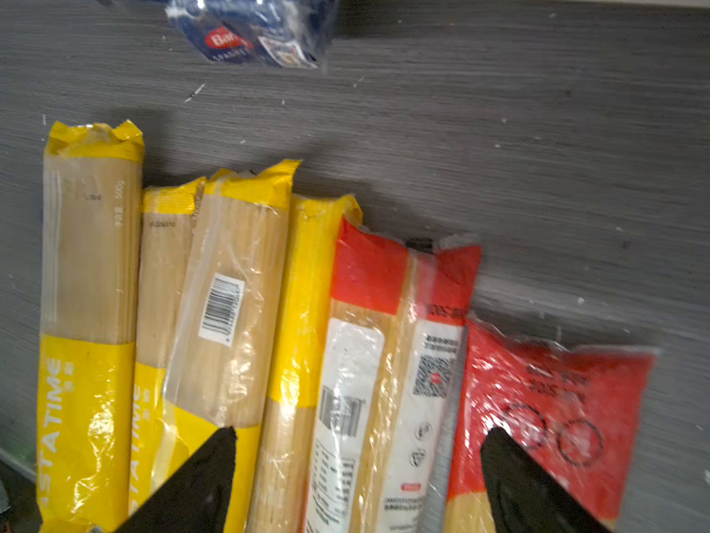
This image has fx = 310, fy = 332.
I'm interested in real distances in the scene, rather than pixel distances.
The vector from the spot at [522, 70] to the spot at [58, 292] has a length of 14.0 inches.
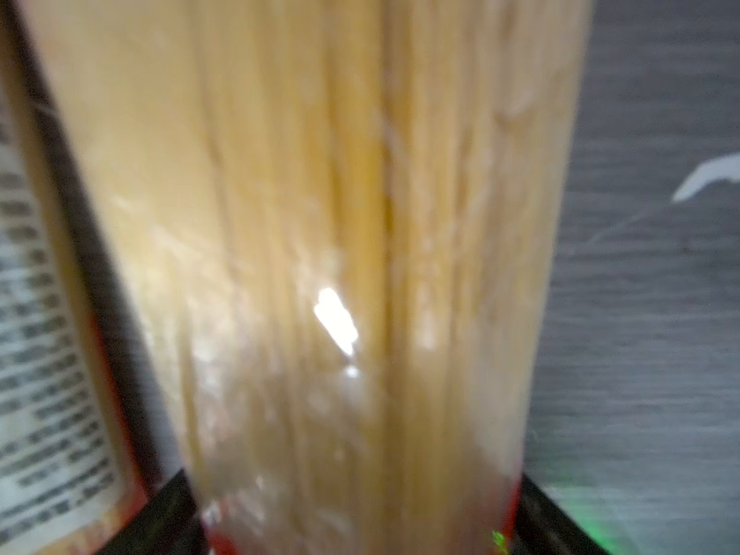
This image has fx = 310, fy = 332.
The vector from the spot at [635, 538] to the spot at [680, 173] has a length of 4.5 inches.
